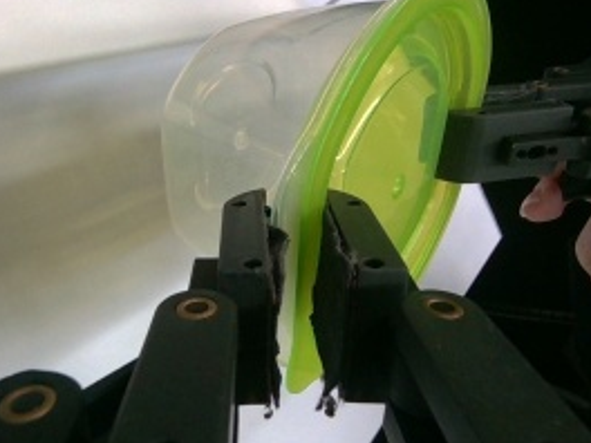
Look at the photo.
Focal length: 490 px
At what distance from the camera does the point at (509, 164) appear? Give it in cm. 17.2
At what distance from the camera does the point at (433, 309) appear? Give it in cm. 7.2
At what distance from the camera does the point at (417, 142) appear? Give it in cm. 17.3
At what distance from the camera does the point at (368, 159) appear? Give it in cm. 16.5
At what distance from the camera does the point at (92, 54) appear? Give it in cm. 20.8
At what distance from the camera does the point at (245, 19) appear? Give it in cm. 29.3
